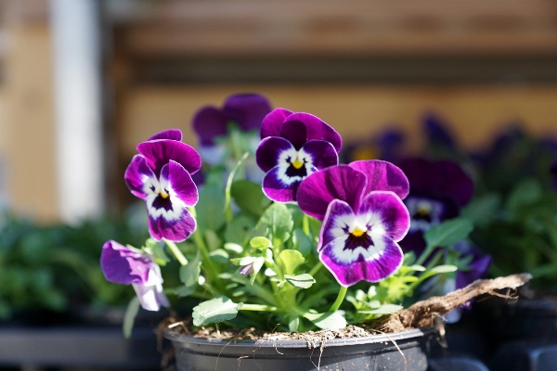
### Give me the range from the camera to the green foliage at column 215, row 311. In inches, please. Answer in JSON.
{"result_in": 11.5}

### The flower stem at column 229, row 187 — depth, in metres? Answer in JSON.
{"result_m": 0.324}

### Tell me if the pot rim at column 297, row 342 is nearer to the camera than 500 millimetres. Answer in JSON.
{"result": true}

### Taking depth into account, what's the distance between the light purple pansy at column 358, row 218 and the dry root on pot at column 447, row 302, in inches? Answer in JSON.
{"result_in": 1.9}

